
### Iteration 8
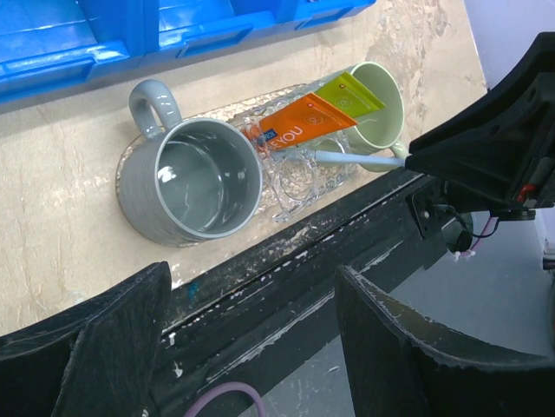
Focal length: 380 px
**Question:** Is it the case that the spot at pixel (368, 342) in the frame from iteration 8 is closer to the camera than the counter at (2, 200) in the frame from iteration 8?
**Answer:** yes

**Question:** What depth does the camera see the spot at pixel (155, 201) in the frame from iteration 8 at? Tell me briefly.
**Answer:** 26.2 cm or so.


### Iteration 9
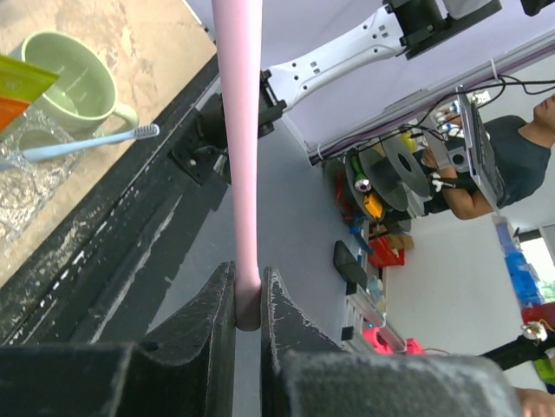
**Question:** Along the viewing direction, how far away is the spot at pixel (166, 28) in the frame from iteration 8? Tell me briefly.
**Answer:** Approximately 35.6 cm.

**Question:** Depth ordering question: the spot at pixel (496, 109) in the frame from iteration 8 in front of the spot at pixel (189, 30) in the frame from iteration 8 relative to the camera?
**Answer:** yes

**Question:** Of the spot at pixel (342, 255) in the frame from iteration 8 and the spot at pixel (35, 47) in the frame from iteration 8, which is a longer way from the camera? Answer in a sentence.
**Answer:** That would be the spot at pixel (342, 255) in the frame from iteration 8.

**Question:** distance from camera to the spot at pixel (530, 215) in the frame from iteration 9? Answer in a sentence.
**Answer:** I'd estimate 275.8 cm.

